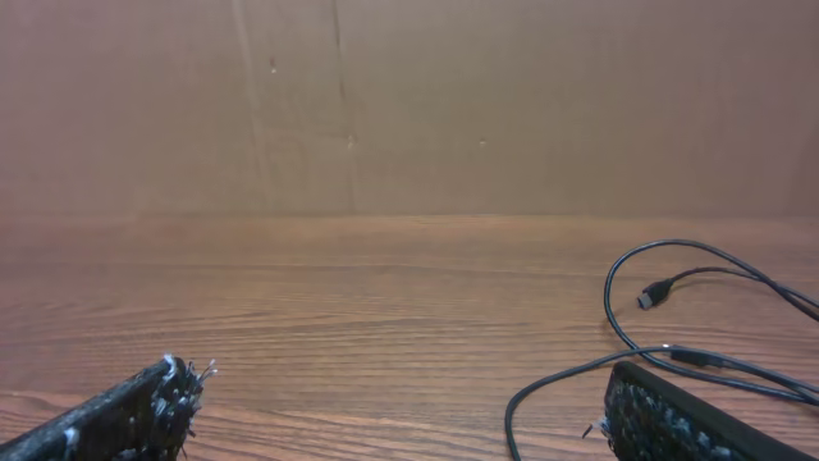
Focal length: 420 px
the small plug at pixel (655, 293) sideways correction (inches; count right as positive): 10
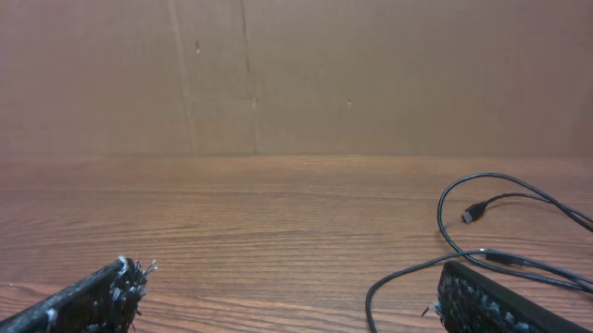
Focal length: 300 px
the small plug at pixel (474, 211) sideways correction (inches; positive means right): 10
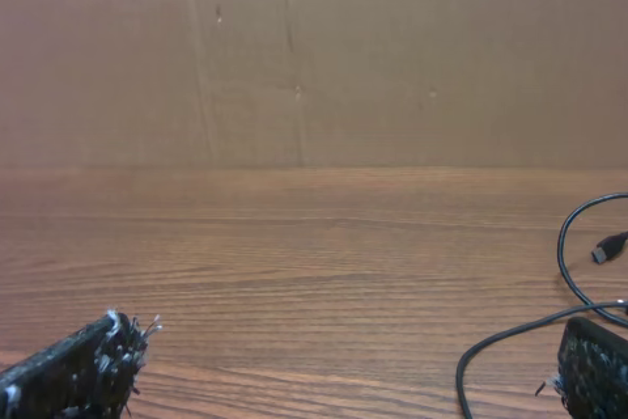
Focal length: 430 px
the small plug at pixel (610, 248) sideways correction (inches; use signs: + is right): 10
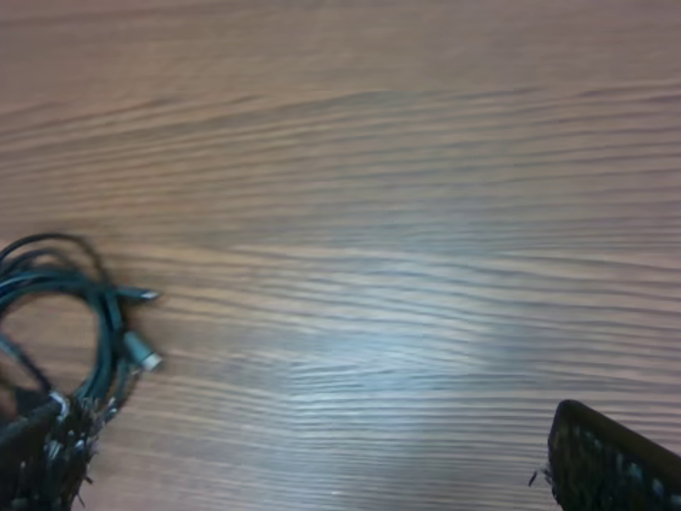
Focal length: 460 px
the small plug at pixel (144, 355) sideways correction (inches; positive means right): -5
